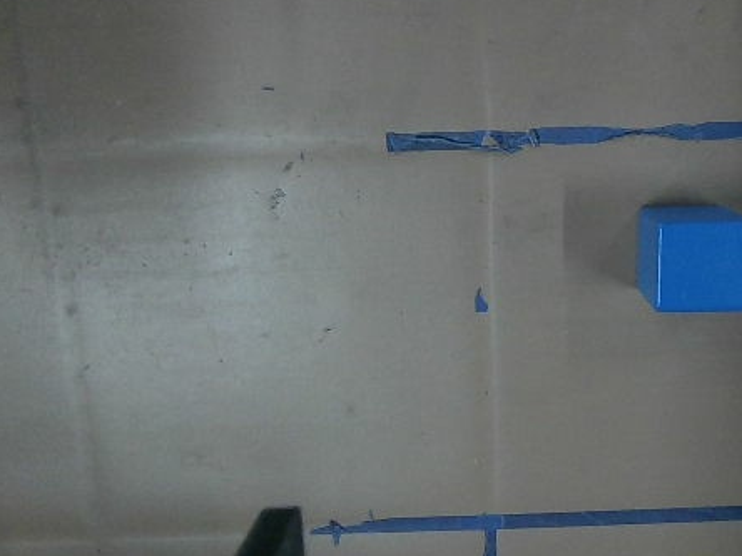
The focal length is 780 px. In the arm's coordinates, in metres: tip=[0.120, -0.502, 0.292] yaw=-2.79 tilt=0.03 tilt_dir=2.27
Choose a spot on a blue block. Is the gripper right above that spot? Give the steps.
Blue block: pixel (696, 249)
Going straight down, the gripper lands at: (494, 271)
Offset right in the picture ≈ 0.103 m
Offset up in the picture ≈ 0.019 m
Picture right, in the arm's axes = (cos(yaw), sin(yaw)) = (cos(-2.79), sin(-2.79)) = (-0.939, -0.344)
Picture up, in the arm's axes = (-sin(yaw), cos(yaw)) = (0.344, -0.939)
Move = offset right · picture right + offset up · picture up = 0.103 · (-0.939, -0.344) + 0.019 · (0.344, -0.939) = (-0.090, -0.053) m
Target = tip + move = (0.120, -0.502) + (-0.090, -0.053) = (0.030, -0.555) m
Length of the move = √((-0.090)² + (-0.053)²) = 0.104 m
Lined up (within 0.02 m)? 0.104 ≥ 0.02, so no
